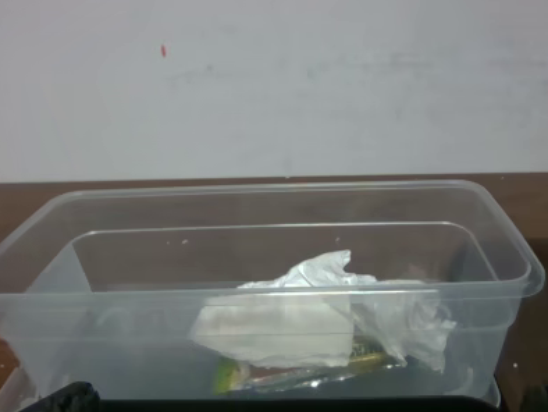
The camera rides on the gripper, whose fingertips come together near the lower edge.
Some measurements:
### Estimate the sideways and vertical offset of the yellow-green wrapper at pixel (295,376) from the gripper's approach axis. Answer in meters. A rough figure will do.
0.01 m left / 0.11 m down

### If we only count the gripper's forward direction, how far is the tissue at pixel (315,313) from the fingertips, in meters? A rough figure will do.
0.13 m

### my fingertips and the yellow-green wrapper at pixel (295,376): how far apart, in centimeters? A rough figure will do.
18 cm

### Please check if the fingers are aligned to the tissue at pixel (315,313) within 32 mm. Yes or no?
no

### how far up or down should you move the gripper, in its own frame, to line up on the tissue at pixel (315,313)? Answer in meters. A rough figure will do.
0.07 m down

